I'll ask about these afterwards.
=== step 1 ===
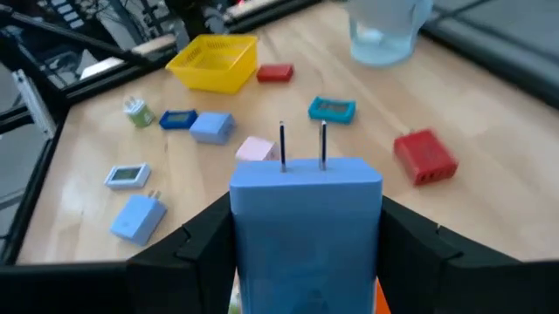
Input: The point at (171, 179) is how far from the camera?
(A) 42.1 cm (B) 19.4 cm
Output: A
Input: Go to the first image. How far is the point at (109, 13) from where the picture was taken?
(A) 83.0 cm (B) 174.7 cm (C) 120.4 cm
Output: B
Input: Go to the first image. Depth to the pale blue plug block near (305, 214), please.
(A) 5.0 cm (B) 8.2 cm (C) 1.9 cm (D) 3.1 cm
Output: B
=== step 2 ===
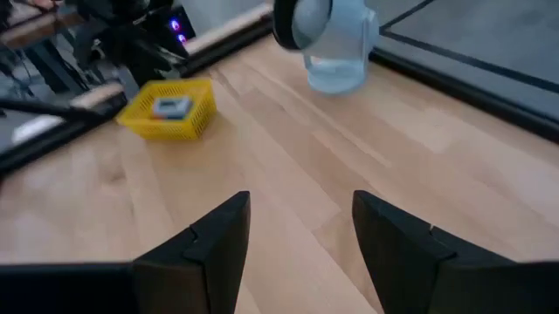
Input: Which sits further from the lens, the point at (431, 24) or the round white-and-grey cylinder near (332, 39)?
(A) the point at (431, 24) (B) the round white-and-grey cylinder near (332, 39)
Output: A
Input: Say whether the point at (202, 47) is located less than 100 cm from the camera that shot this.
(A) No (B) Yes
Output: B
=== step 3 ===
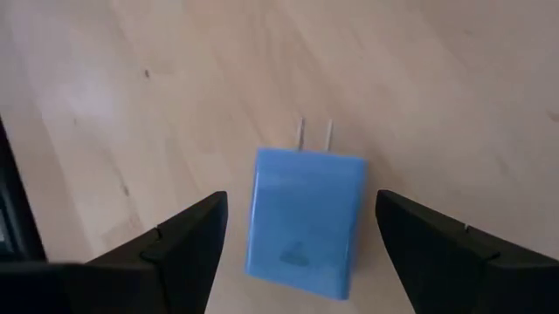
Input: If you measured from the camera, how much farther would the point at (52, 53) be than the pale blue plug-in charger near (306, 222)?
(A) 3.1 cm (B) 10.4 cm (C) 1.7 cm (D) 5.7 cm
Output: B
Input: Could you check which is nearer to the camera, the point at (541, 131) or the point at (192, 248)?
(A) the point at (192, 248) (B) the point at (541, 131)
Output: A
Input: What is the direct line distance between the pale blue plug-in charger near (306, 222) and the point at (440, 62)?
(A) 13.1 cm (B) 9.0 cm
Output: B
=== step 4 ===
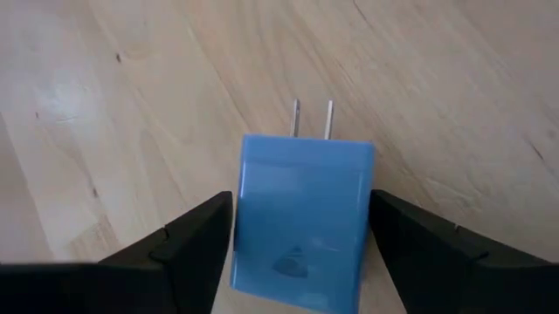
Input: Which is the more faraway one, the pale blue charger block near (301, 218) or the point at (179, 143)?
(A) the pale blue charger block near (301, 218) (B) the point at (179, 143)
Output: B
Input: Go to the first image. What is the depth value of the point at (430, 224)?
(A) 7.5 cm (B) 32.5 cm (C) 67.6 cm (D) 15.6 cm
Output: A
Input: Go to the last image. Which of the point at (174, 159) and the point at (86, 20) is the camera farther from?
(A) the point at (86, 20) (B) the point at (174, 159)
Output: A
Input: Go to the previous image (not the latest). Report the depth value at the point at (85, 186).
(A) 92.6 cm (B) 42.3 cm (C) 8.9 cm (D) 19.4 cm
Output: D
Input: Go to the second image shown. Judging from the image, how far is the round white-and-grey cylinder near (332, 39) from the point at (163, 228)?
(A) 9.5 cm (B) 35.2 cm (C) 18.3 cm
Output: B
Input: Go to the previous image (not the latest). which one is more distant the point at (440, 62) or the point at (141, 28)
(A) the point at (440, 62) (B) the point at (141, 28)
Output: B
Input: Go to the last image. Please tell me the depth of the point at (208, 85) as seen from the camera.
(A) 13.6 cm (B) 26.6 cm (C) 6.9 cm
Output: A
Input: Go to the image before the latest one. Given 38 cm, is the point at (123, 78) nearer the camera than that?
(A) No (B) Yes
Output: B
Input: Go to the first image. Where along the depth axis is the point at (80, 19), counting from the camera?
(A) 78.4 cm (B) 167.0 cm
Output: B
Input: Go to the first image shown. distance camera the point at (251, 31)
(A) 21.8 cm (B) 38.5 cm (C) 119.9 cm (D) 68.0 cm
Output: D
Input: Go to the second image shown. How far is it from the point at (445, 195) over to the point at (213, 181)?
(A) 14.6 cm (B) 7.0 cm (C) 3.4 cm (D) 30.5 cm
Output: D
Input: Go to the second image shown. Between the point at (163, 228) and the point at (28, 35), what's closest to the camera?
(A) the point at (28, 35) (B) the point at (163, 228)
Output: B
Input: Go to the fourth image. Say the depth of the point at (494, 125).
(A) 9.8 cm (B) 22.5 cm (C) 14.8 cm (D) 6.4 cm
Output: A
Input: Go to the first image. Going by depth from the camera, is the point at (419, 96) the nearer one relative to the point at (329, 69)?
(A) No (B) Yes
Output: B
